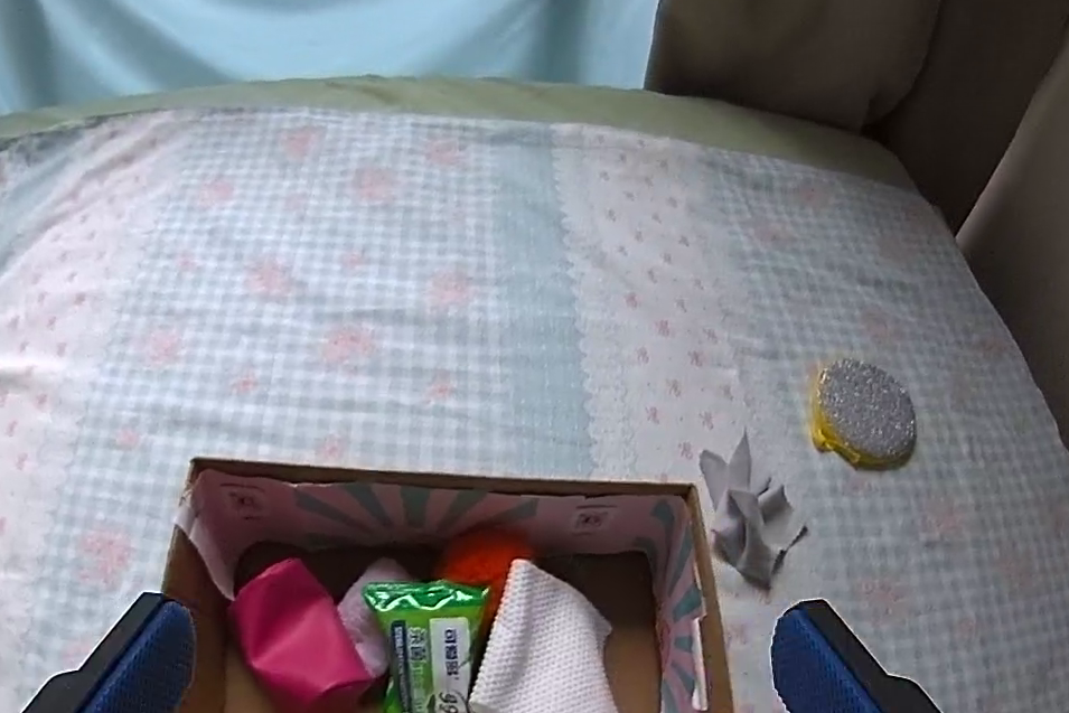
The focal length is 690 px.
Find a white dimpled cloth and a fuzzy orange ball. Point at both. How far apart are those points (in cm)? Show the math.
White dimpled cloth: at (538, 683), depth ≈ 38.8 cm
Fuzzy orange ball: at (476, 557), depth ≈ 42.7 cm
Difference across the image ≈ 7.9 cm
Depth difference = 42.7 - 38.8 = 3.9 cm
Straight-line distance = √(difference across the image² + depth difference²) = √(7.9² + 3.9²) = 8.8 cm
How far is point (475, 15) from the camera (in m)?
0.972
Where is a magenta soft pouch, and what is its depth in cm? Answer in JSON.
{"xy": [296, 643], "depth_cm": 38.7}
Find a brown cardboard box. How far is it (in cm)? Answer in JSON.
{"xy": [626, 542], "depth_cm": 47.7}
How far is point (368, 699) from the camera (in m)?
0.417
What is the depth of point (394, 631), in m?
0.395
